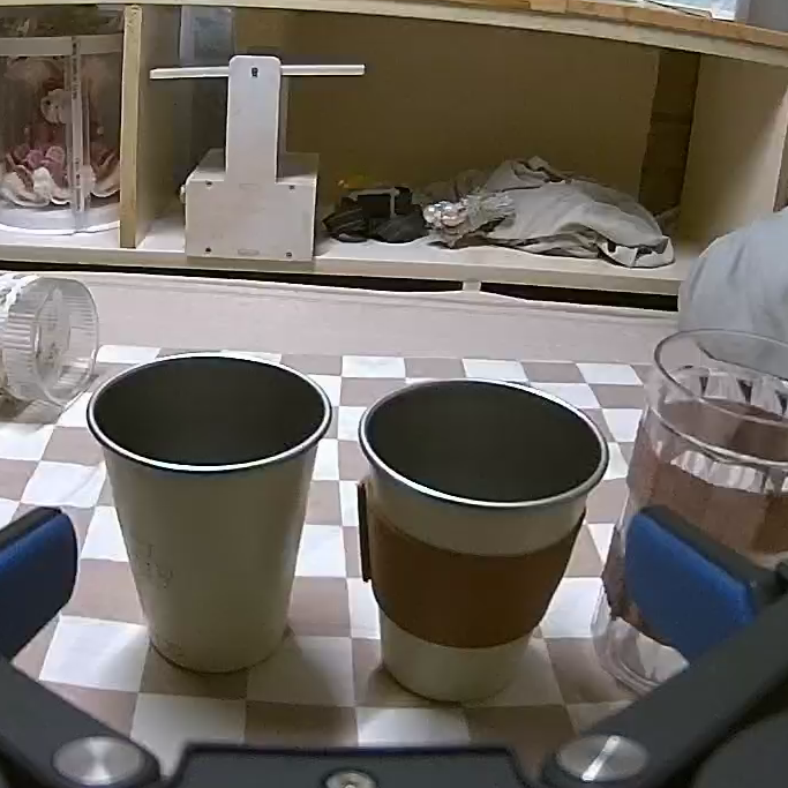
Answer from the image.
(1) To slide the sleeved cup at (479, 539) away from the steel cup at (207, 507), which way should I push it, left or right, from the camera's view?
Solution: right
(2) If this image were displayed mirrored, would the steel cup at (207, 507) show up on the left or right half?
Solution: right
